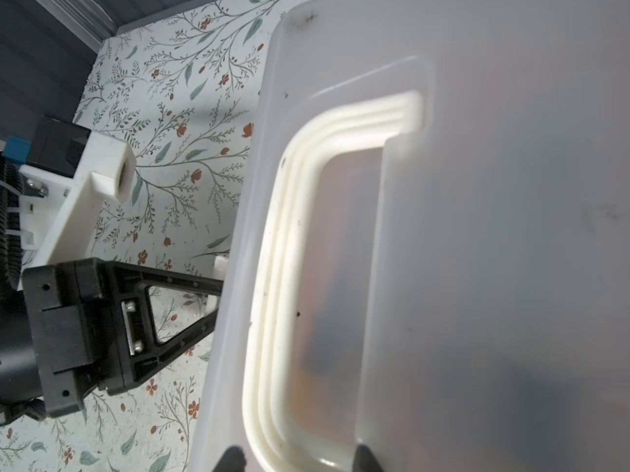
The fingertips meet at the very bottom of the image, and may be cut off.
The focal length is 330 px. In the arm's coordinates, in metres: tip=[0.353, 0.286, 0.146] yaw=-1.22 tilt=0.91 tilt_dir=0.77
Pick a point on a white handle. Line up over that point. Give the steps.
White handle: at (271, 297)
Where the gripper would land: (393, 429)
Offset right in the image ≈ -0.016 m
Offset up in the image ≈ 0.052 m
Image right, in the arm's axes = (cos(yaw), sin(yaw)) = (cos(-1.22), sin(-1.22)) = (0.344, -0.939)
Image up, in the arm's axes = (-sin(yaw), cos(yaw)) = (0.939, 0.344)
Move = offset right × image right + offset up × image up = -0.016 × (0.344, -0.939) + 0.052 × (0.939, 0.344) = (0.043, 0.033) m
Goal = tip + move = (0.353, 0.286) + (0.043, 0.033) = (0.396, 0.319) m
Distance to move = √(0.043² + 0.033²) = 0.054 m
Lined up before the move (within 0.02 m)? 0.054 ≥ 0.02, so no
